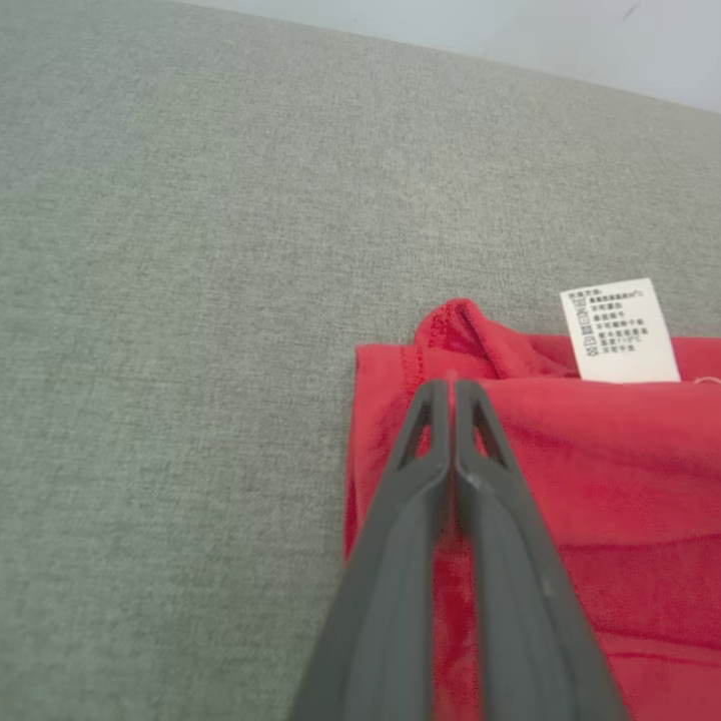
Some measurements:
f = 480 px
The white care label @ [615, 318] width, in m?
Approx. 0.027 metres

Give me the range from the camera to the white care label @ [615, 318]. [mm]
Approx. 138 millimetres

